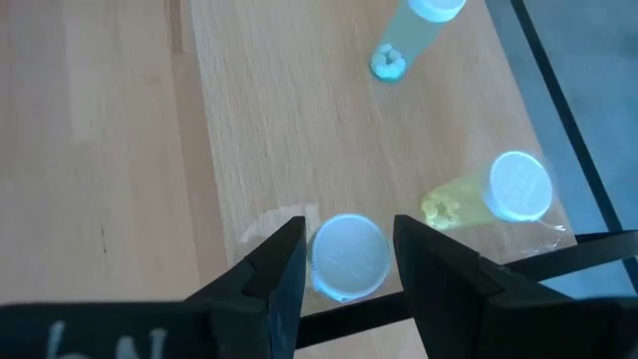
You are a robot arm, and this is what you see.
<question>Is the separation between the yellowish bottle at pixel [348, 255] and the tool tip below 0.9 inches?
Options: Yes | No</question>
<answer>Yes</answer>
